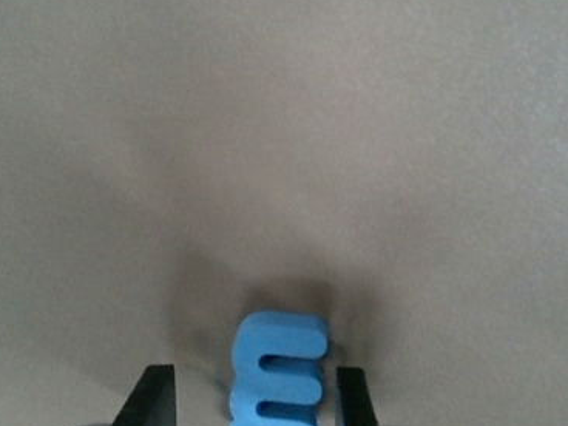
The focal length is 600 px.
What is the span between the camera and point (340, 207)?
146 millimetres

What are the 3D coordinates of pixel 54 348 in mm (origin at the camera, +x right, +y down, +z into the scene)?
(-63, 37, 165)

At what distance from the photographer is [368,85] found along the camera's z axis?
0.450 feet

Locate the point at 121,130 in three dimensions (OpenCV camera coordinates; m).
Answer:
(-0.040, -0.020, 0.145)

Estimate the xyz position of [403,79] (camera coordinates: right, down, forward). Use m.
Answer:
(0.027, -0.031, 0.136)

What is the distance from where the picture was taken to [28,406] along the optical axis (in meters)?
0.172

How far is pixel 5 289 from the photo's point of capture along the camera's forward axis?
0.161 meters

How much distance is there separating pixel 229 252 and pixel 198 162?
0.079 feet

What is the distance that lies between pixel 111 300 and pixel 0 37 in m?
0.071

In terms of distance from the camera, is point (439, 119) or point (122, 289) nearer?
point (439, 119)

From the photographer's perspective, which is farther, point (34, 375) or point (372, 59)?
point (34, 375)

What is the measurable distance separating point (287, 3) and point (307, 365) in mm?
89

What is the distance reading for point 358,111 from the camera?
13.9 cm

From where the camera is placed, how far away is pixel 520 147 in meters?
0.138

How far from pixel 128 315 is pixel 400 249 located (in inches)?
2.89

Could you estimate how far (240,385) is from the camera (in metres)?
0.153

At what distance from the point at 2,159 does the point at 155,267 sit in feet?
0.153

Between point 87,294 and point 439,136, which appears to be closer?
point 439,136

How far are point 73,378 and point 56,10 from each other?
0.322ft

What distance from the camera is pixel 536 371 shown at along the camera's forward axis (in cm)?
15.5

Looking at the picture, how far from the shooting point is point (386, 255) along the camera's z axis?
0.489 ft
